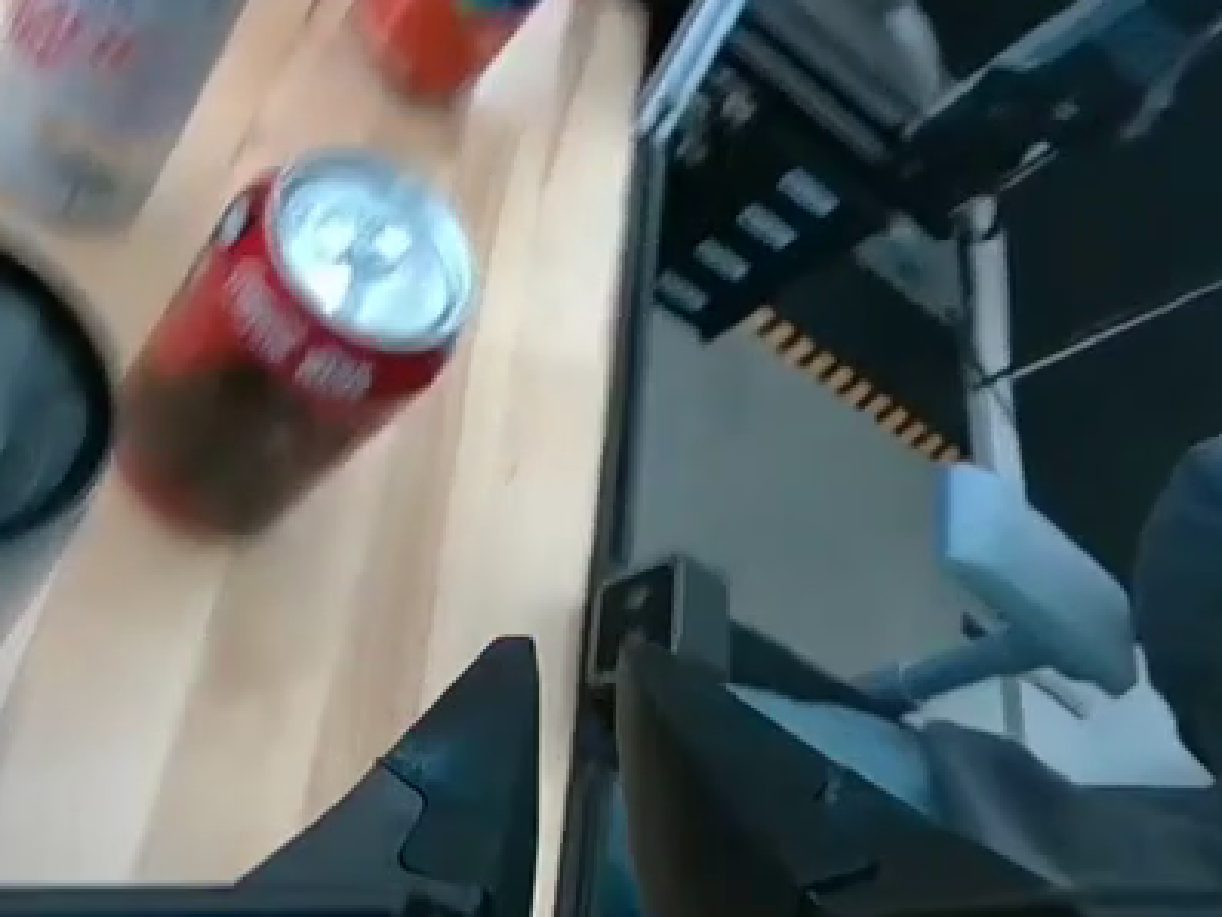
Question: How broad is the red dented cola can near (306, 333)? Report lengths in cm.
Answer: The width of the red dented cola can near (306, 333) is 6.1 centimetres.

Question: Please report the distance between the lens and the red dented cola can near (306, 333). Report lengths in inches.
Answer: The camera sees the red dented cola can near (306, 333) at a depth of 8.9 inches.

